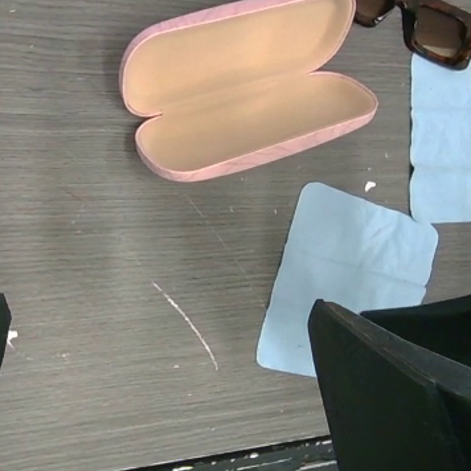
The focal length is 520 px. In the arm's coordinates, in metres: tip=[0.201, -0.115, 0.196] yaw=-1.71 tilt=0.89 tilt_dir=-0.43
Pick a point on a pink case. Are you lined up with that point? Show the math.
Pink case: pixel (233, 94)
Where the gripper would land if it went straight down: (61, 261)
Offset right in the image ≈ 0.110 m
Offset up in the image ≈ 0.110 m
Image right, in the arm's axes = (cos(yaw), sin(yaw)) = (cos(-1.71), sin(-1.71)) = (-0.139, -0.990)
Image up, in the arm's axes = (-sin(yaw), cos(yaw)) = (0.990, -0.139)
Move = offset right × image right + offset up × image up = 0.110 × (-0.139, -0.990) + 0.110 × (0.990, -0.139) = (0.094, -0.124) m
Target = tip + move = (0.201, -0.115) + (0.094, -0.124) = (0.295, -0.239) m
Length of the move = √(0.094² + (-0.124)²) = 0.156 m
Lined up (within 0.02 m)? 0.156 ≥ 0.02, so no
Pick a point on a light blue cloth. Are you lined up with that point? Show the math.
Light blue cloth: pixel (356, 253)
Where the gripper would land if it went straight down: (61, 261)
Offset right in the image ≈ 0.221 m
Offset up in the image ≈ 0.004 m
Image right, in the arm's axes = (cos(yaw), sin(yaw)) = (cos(-1.71), sin(-1.71)) = (-0.139, -0.990)
Image up, in the arm's axes = (-sin(yaw), cos(yaw)) = (0.990, -0.139)
Move = offset right × image right + offset up × image up = 0.221 × (-0.139, -0.990) + 0.004 × (0.990, -0.139) = (-0.027, -0.219) m
Target = tip + move = (0.201, -0.115) + (-0.027, -0.219) = (0.174, -0.334) m
Length of the move = √((-0.027)² + (-0.219)²) = 0.221 m
Lined up (within 0.02 m)? 0.221 ≥ 0.02, so no
